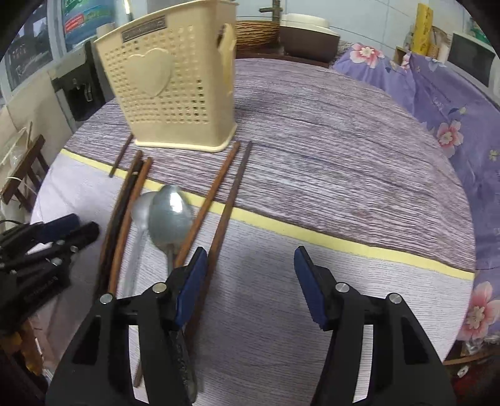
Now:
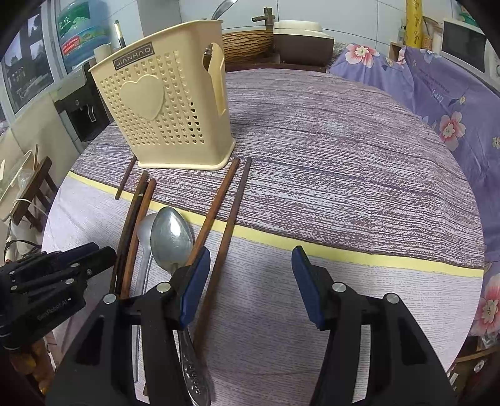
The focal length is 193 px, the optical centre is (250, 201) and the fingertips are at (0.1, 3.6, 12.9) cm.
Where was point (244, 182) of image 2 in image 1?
[244, 166]
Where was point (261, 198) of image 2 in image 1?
[262, 182]
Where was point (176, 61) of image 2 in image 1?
[189, 36]
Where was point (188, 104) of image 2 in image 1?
[196, 81]
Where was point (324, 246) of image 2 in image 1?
[325, 235]
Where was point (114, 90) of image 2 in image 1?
[118, 63]
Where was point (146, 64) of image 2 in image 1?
[156, 37]
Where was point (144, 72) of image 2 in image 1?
[153, 45]
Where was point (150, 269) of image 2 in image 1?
[143, 251]
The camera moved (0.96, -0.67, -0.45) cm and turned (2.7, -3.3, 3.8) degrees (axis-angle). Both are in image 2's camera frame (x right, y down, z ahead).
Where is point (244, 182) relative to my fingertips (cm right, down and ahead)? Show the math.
Same point in image 1: (244, 166)
Lens distortion: small
Corrected for the turn = (244, 166) rotated by (-2.7, 3.3, -3.8) degrees = (253, 175)
Parallax in x = 253 - 244 = 9 px, too small to triangulate
Estimated depth ≈ 19.0 cm
Right of the camera = (x - centre x) · depth / focal length = (244 - 250) · 19.0 / 193 = -0.6 cm
Down from the camera = (y - centre y) · depth / focal length = (182 - 201) · 19.0 / 193 = -1.9 cm
From the fingertips = (right, down, depth) - fingertips = (-0.6, -1.9, 19.0) - (0.1, 3.6, 12.9) = (-0.7, -5.5, 6.1) cm
Would closing now pinch that exact spot? no
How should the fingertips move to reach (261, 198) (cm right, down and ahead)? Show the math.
Same point in image 1: (262, 182)
Lens distortion: small
Corrected for the turn = (262, 182) rotated by (-2.7, 3.3, -3.8) degrees = (272, 190)
Parallax in x = 272 - 261 = 11 px
Pixels from centre = 272 - 250 = 22 px
Depth = (focal length · move right - pixels from centre · move ahead) / parallax = (193 · 0.96 - 22 · (-0.45)) / 11 = (185.28 - (-9.9)) / 11 = 195.18 / 11 = 17.7 cm
Right of the camera = (x - centre x) · depth / focal length = (261 - 250) · 17.7 / 193 = 1.0 cm
Down from the camera = (y - centre y) · depth / focal length = (198 - 201) · 17.7 / 193 = -0.3 cm
From the fingertips = (right, down, depth) - fingertips = (1.0, -0.3, 17.7) - (0.1, 3.6, 12.9) = (0.9, -3.9, 4.8) cm
Would closing now pinch that exact spot? no
